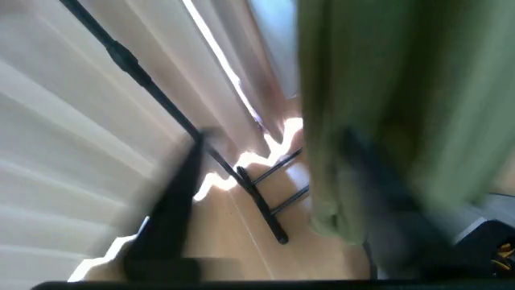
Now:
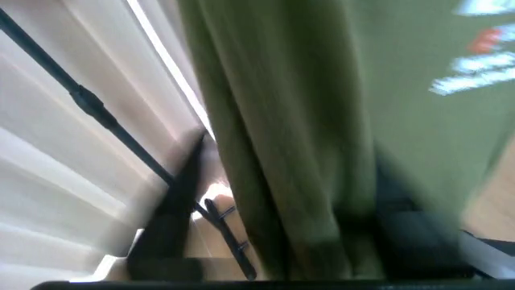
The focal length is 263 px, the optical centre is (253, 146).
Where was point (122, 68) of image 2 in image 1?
[154, 29]
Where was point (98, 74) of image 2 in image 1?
[131, 36]
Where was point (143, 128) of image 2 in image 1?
[176, 92]
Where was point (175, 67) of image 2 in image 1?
[204, 26]
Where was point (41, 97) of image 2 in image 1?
[81, 60]
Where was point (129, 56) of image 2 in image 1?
[159, 16]
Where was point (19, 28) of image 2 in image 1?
out of view
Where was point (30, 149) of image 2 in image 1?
[75, 111]
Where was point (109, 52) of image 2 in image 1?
[140, 13]
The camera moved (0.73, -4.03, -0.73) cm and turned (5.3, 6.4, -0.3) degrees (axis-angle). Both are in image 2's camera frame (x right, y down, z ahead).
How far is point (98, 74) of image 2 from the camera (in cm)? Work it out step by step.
In image 1: (131, 36)
Lens distortion: small
With the camera's turn undone = (131, 36) rotated by (-5.3, -6.4, 0.3) degrees = (99, 57)
Shift in y = 57 - 74 = -17 px
Pixels from centre = 57 - 146 = -89 px
Depth = (focal length × move down - pixels from centre × move ahead) / shift = (263 × (-4.03) - (-89) × (-0.73)) / (-17) = (-1059.89 - 64.97) / (-17) = -1124.86 / (-17) = 66.2 cm
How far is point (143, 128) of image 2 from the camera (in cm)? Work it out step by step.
In image 1: (176, 92)
Lens distortion: small
With the camera's turn undone = (176, 92) rotated by (-5.3, -6.4, 0.3) degrees = (145, 115)
Shift in y = 115 - 128 = -13 px
Pixels from centre = 115 - 146 = -31 px
Depth = (focal length × move down - pixels from centre × move ahead) / shift = (263 × (-4.03) - (-31) × (-0.73)) / (-13) = (-1059.89 - 22.63) / (-13) = -1082.52 / (-13) = 83.3 cm
